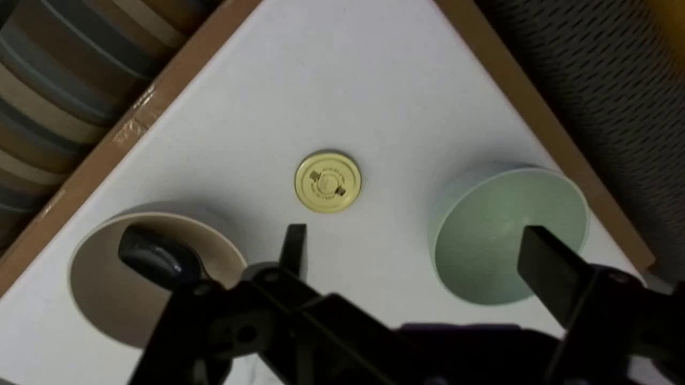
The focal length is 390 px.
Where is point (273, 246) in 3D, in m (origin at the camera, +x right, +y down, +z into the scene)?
(-0.075, 0.055, 0.418)

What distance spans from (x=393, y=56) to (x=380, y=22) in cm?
3.1

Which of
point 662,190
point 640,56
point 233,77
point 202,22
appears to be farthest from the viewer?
point 662,190

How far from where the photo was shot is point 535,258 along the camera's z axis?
0.15m

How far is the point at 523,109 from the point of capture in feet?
1.38

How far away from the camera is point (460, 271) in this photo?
1.339ft

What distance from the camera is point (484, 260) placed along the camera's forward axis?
41.8 centimetres

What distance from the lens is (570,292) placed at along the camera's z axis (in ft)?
0.41

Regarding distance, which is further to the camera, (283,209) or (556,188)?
(283,209)

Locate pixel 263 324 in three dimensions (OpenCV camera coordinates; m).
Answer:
(-0.023, 0.037, 0.113)

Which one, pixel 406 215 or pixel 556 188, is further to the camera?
pixel 406 215

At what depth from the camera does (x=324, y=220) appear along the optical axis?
413 mm

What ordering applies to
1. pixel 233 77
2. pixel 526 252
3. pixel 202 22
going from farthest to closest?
pixel 202 22 > pixel 233 77 > pixel 526 252

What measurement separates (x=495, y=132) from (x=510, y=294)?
16.6 centimetres

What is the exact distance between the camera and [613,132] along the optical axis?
0.47 m

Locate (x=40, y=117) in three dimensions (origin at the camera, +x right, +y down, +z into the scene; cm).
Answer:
(-29.8, -7.5, 38.6)

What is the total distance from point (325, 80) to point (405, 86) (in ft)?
0.25

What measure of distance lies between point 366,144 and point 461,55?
0.12m

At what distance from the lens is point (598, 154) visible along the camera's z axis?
1.640 feet

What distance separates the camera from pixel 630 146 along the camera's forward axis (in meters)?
0.48

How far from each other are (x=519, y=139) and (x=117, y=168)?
39.7 cm

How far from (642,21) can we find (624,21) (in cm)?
2.2

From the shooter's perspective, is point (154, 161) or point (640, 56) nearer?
point (154, 161)
